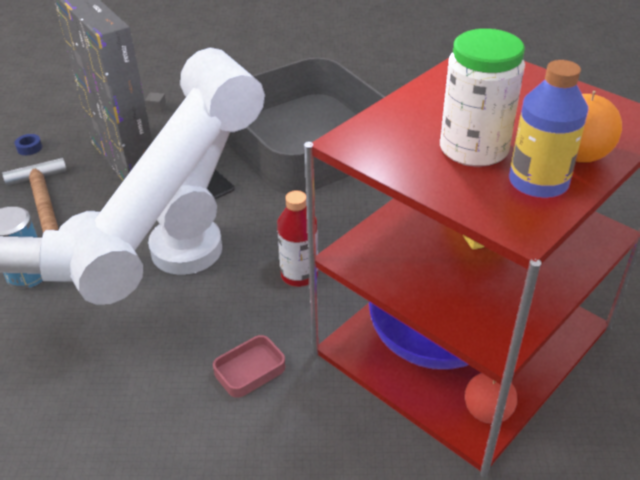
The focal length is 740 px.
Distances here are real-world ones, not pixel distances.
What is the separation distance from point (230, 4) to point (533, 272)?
1.503 metres

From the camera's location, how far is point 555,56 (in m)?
1.732

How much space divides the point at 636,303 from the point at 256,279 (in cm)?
59.1

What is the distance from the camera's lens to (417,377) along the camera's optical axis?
102.9 cm

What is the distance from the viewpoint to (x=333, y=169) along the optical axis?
1365 millimetres

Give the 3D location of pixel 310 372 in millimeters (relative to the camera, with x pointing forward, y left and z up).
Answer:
(1055, 13, -188)

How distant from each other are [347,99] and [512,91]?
841mm

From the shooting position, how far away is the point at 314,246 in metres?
0.937

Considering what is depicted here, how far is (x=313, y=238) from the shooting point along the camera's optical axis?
927 millimetres

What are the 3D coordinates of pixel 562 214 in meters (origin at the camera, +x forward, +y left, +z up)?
(0.740, -0.241, 0.025)

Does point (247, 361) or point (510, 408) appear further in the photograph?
point (247, 361)

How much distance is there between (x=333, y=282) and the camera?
46.79 inches

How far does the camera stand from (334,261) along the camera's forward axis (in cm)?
95.1

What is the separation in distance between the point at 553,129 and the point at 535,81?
0.822ft

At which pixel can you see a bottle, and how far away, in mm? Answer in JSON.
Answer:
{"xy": [549, 132], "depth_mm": 711}

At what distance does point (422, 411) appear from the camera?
98.7 centimetres

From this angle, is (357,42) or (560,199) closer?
(560,199)

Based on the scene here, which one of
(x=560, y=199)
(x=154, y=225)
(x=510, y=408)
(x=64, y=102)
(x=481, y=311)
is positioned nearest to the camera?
(x=560, y=199)
